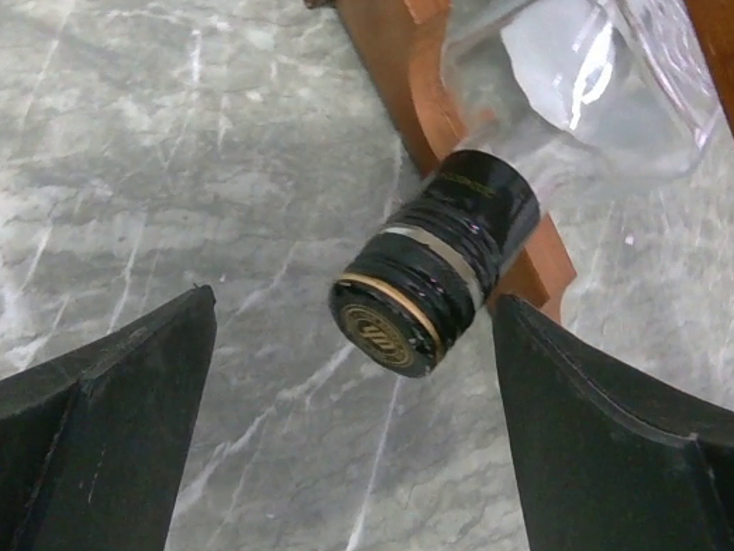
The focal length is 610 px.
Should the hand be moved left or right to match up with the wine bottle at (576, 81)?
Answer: right
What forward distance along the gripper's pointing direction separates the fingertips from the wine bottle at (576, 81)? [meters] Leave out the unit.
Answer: 0.050
